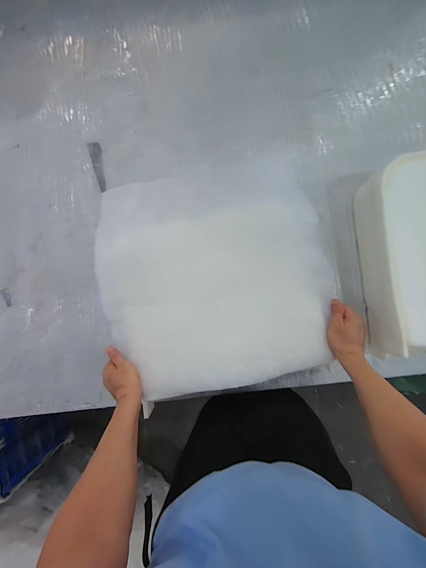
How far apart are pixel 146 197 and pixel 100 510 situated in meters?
0.586

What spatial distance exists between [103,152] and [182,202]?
275mm

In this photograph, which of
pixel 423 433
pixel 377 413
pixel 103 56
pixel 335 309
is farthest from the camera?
pixel 103 56

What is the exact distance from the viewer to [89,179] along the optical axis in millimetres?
637

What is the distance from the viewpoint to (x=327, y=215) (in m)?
0.609

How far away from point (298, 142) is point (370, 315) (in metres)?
0.476

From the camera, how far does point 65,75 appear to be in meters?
0.644

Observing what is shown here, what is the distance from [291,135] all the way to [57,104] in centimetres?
62.4

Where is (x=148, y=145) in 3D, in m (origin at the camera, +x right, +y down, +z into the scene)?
(-0.171, -0.366, 0.635)

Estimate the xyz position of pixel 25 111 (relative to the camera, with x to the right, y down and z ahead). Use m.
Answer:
(-0.505, -0.465, 0.648)

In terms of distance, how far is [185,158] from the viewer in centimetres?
62.7

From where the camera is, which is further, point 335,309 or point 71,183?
point 71,183

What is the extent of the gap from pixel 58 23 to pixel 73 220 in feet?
1.711

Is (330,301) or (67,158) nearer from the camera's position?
(330,301)

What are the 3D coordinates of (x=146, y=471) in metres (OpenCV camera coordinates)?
(-0.323, 0.911, 1.173)

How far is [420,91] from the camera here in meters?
0.593

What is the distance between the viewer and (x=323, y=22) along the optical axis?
2.038 ft

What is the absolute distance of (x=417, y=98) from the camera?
59.3cm

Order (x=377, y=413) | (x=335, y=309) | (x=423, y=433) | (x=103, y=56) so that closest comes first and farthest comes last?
(x=423, y=433) < (x=377, y=413) < (x=335, y=309) < (x=103, y=56)

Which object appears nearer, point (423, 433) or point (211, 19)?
point (423, 433)

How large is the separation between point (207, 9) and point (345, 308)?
845 millimetres

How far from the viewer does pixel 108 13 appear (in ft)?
2.058

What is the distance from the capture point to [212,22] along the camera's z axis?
0.633 m
